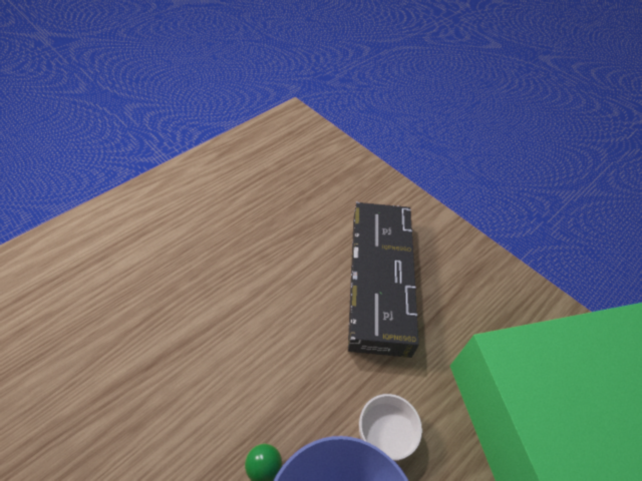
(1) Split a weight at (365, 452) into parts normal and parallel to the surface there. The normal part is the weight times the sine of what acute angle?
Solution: ~20°.
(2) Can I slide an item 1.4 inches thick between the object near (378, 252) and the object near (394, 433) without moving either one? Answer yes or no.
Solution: Yes.
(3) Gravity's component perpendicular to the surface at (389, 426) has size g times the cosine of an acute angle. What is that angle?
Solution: ~0°.
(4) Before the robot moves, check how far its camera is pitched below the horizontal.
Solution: ~53°.
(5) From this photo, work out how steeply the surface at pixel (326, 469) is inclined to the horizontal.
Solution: ~59°.
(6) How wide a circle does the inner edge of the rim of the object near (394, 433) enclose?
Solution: ~2.8 inches.
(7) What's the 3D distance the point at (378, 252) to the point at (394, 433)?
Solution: ~9.9 inches.
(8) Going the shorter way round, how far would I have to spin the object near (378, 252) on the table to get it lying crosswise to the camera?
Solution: ~86°.
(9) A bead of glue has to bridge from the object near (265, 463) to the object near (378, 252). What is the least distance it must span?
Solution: ~6.2 inches.
